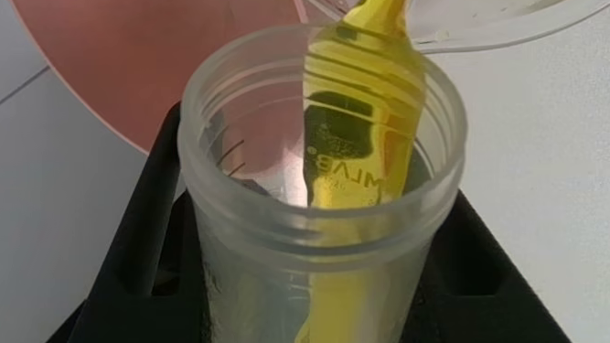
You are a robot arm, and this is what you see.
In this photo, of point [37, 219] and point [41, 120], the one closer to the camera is point [41, 120].
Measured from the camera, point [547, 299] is 314 mm away.
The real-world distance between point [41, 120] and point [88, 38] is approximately 197 mm.
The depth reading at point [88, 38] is 254 mm.
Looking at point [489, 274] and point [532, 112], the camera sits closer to point [489, 274].
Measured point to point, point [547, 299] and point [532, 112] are 116 mm apart.
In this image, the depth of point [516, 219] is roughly 289 mm.
